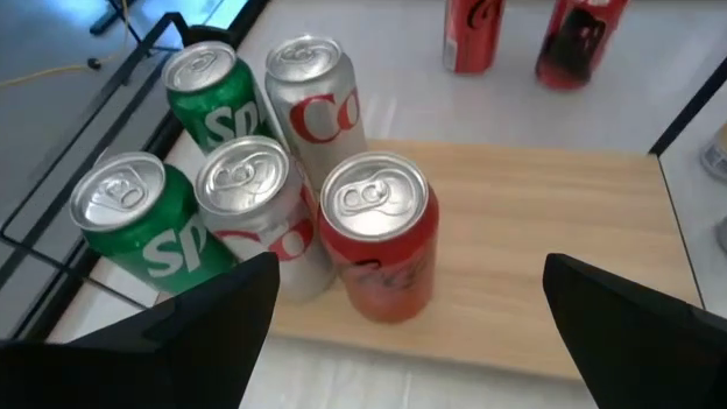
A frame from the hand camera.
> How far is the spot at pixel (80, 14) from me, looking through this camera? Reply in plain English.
About 2.97 m from the camera.
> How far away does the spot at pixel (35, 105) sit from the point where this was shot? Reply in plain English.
That's 2.35 m.
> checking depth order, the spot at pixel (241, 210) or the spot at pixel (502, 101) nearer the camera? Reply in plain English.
The spot at pixel (241, 210) is closest.
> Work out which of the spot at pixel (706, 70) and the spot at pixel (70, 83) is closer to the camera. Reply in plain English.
The spot at pixel (706, 70).
